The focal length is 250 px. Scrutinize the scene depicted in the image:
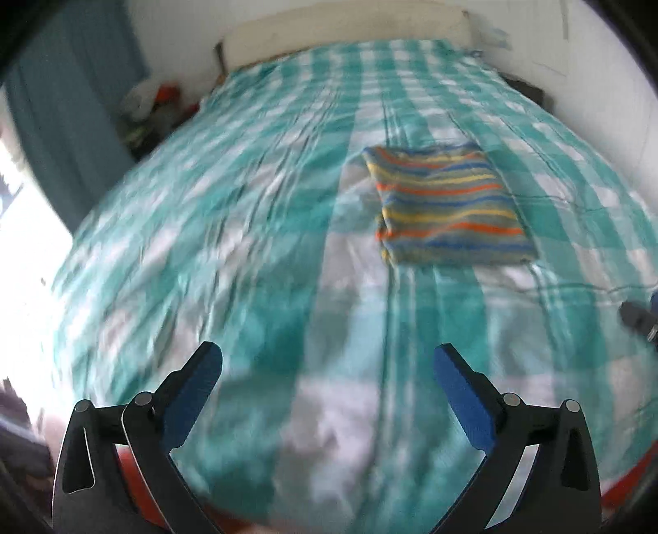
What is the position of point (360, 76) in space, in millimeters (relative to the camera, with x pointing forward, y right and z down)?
(979, 179, -975)

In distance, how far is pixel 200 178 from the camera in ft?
1.741

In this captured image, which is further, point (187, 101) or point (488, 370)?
point (187, 101)

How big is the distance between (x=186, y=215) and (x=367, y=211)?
0.339 metres

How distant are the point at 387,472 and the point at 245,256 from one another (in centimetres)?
29.6

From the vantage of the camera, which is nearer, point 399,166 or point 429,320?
point 429,320

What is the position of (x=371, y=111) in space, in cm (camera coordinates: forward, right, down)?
(62.0, 13.4, -46.6)

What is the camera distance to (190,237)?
1.256ft

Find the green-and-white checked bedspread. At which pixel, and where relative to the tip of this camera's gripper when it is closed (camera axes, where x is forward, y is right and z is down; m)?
(267, 246), offset (0.199, -0.075, -0.069)

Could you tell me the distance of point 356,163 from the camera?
0.418m

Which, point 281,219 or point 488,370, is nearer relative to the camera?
point 488,370

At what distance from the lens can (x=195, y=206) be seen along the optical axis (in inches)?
17.35

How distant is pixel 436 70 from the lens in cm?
93.0

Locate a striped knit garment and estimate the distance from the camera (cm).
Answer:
(446, 209), 30.5 cm

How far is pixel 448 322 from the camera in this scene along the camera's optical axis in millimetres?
228

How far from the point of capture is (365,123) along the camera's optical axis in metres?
0.549

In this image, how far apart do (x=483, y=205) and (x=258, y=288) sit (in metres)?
0.316

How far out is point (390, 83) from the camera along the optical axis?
0.852 m

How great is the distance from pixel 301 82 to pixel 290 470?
146.9 centimetres
